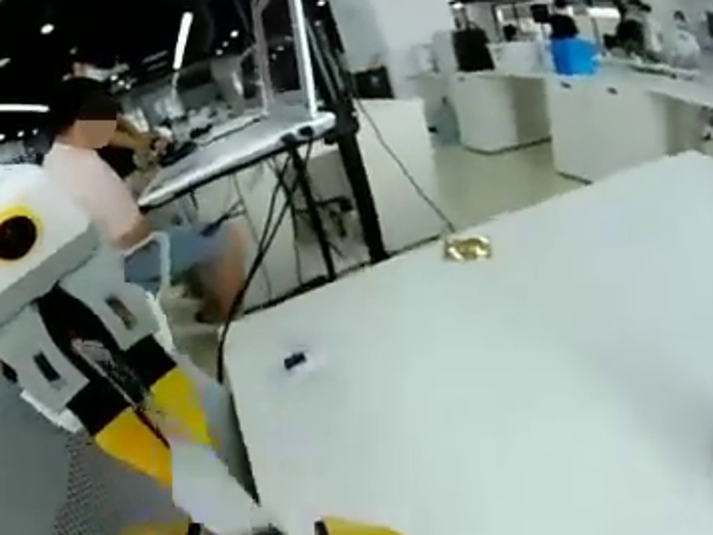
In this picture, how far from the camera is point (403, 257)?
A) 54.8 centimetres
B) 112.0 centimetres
A
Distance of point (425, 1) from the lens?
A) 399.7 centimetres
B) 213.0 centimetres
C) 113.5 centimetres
A
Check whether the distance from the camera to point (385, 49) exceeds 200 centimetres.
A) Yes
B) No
A
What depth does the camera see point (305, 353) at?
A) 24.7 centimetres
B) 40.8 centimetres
B
